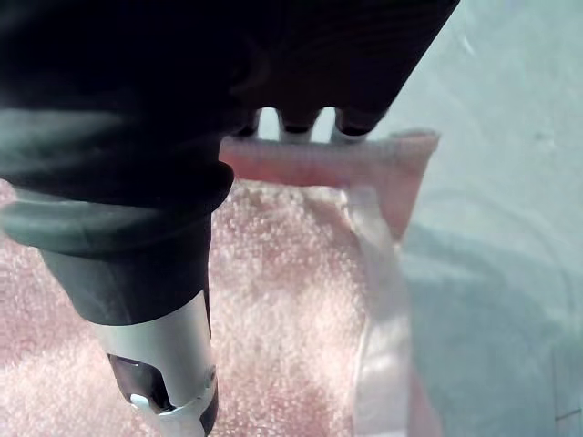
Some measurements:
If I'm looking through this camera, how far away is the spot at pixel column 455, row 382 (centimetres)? 21.5cm.
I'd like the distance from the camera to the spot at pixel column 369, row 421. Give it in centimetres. 14.3cm.
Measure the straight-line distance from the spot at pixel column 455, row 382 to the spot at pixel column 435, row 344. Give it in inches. 1.4in.
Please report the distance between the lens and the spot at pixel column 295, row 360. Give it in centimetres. 13.4cm.
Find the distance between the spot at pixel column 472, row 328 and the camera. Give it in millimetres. 228mm.
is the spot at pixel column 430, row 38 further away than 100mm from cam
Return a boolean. False
